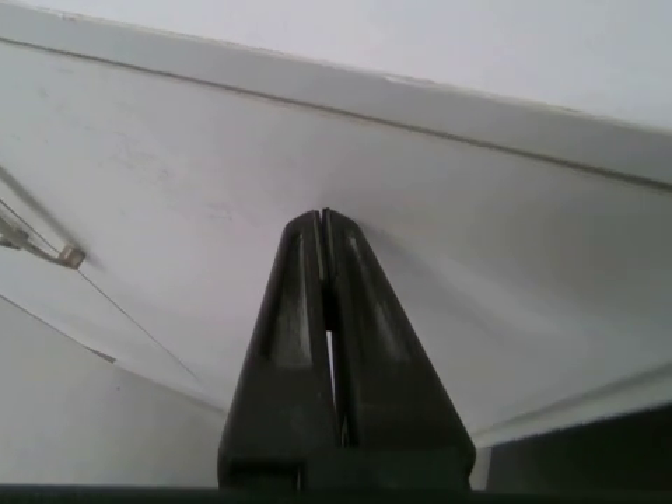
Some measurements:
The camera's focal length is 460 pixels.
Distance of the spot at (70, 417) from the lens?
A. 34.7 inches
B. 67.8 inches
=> A.
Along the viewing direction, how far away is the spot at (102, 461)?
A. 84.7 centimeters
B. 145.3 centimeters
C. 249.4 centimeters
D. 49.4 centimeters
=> A.
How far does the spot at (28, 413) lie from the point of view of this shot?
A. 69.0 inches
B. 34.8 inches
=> B.
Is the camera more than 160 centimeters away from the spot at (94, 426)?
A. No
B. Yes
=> A.
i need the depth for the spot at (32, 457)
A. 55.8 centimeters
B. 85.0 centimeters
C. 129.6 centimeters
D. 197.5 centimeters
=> B.
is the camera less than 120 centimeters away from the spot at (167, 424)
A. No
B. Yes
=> B.
